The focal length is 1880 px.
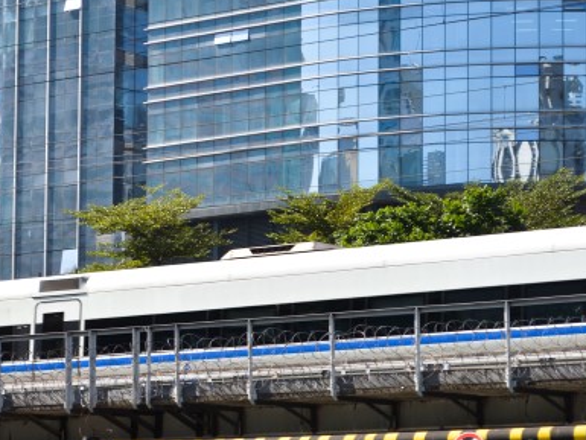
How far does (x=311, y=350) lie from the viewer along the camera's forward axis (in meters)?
35.9

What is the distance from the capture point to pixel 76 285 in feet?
138

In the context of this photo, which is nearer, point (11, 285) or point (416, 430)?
point (416, 430)

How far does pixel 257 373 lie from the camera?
33.4m

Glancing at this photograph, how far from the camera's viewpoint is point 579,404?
2861 cm

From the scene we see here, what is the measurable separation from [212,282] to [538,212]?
118ft

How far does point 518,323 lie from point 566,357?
6.84 m

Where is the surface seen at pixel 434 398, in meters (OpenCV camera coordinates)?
(2.19, 2.76, 29.14)

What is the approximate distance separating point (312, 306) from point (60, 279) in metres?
6.95

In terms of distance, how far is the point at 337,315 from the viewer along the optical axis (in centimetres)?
3018

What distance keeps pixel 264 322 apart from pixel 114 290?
718 cm

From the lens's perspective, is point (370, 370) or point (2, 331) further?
point (2, 331)

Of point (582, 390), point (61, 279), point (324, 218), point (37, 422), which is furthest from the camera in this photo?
point (324, 218)

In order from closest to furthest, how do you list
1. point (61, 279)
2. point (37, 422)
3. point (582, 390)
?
point (582, 390) < point (37, 422) < point (61, 279)

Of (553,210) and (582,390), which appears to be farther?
(553,210)

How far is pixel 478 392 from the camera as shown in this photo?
28.2m

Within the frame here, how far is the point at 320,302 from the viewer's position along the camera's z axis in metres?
37.9

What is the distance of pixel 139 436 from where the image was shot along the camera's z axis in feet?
110

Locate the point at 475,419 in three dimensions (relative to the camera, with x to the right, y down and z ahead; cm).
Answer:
(285, 311, 2938)

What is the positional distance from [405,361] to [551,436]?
4.91 m

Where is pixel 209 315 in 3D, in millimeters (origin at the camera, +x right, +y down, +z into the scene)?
(-1758, 2014, 39508)

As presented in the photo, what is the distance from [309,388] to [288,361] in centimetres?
510

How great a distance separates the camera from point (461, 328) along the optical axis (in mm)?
34956
